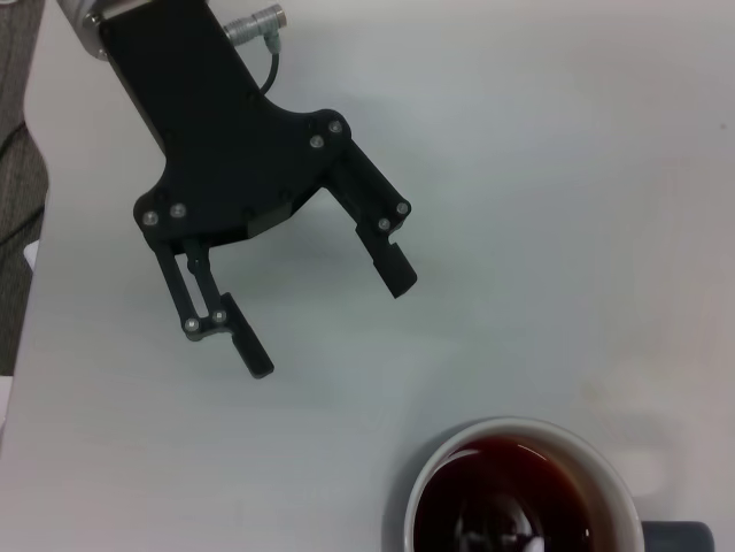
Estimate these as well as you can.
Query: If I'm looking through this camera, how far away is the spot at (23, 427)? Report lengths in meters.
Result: 0.332 m.
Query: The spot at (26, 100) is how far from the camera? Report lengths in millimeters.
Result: 395 mm.
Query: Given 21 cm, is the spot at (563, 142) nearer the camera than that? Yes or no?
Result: No.
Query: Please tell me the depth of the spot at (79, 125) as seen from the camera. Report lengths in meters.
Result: 0.389 m.
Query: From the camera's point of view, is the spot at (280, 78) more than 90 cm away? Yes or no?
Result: No.
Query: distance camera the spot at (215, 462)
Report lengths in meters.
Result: 0.325 m.
